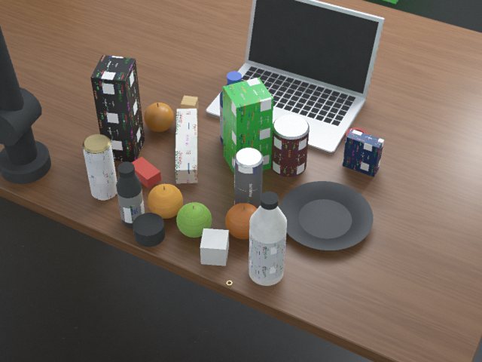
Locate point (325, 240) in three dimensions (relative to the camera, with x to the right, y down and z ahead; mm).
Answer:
(159, 111, 1416)

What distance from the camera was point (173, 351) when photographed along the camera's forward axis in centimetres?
231.0

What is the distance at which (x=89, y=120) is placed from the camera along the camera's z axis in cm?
167.1

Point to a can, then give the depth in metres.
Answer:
(100, 167), 1.428 metres

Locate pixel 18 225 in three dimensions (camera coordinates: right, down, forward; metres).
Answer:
(-0.787, 0.156, 2.674)

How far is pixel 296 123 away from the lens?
1.496 m

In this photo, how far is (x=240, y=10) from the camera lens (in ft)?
6.533

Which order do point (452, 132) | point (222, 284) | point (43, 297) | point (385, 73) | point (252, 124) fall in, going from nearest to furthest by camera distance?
point (222, 284), point (252, 124), point (452, 132), point (385, 73), point (43, 297)

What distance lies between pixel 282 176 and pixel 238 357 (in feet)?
3.066

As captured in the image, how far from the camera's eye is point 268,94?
144.2cm

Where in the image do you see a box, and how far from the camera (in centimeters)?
(247, 120), 144.5 centimeters

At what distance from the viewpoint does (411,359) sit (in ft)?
4.075

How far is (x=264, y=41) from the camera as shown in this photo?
5.769 feet

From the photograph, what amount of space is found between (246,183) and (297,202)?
0.131 m

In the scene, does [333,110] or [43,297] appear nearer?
[333,110]

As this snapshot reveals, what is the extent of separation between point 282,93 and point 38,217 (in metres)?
1.317

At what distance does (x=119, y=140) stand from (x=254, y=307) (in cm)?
45.2

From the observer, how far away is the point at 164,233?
4.667 ft

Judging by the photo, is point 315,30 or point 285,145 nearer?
point 285,145
